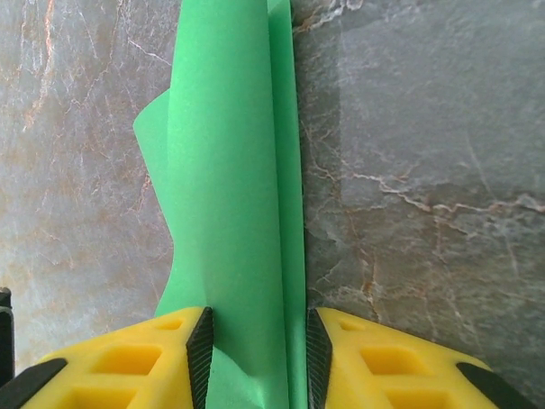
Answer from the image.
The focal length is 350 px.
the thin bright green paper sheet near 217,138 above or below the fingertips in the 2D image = above
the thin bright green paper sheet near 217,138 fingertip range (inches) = 2.0
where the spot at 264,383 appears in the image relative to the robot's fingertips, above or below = below
